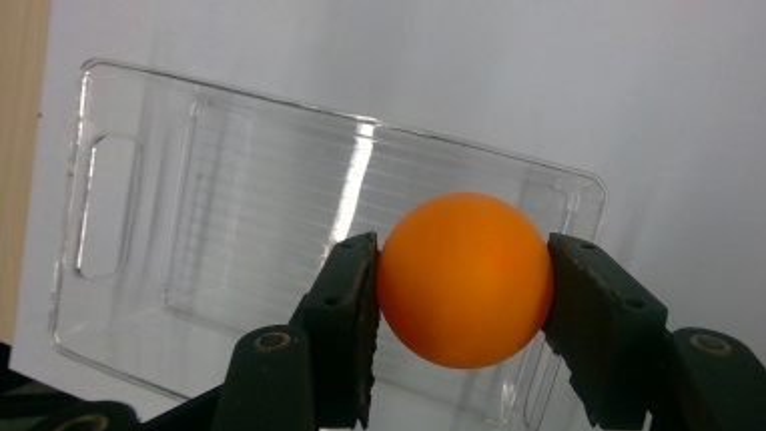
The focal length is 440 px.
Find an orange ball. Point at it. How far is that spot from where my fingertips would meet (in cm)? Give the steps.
Where the fingertips would meet: pixel (462, 269), depth ≈ 11.4 cm
Orange ball: pixel (464, 265), depth ≈ 7.8 cm
Ahead = object depth − fingertip depth = 7.8 − 11.4 = -3.6 cm
Right of the fingertips ≈ -0.3 cm
Down from the fingertips ≈ -0.3 cm
Straight-line distance = √(ahead² + right² + down²) = √((-3.6)² + (-0.3)² + (-0.3)²) = 3.6 cm
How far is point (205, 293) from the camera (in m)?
0.306
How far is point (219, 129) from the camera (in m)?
0.289
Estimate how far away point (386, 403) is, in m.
0.286
